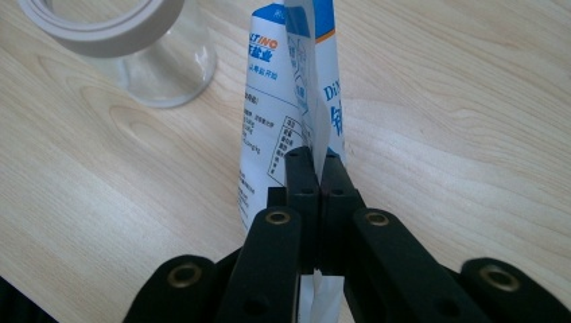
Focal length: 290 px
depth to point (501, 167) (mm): 218
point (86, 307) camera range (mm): 200
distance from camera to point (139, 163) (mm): 218
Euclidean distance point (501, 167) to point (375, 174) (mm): 96
